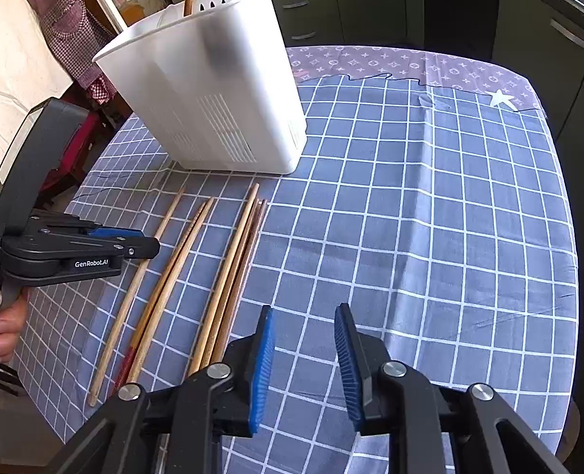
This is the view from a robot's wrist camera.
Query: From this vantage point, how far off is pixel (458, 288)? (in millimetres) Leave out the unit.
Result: 174
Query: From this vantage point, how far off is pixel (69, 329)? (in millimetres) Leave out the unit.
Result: 242
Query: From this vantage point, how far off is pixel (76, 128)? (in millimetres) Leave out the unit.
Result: 133
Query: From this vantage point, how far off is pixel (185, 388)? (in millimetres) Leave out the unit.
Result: 69
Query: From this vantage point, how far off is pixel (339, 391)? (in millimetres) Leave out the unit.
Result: 165
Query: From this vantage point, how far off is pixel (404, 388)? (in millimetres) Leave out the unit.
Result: 69
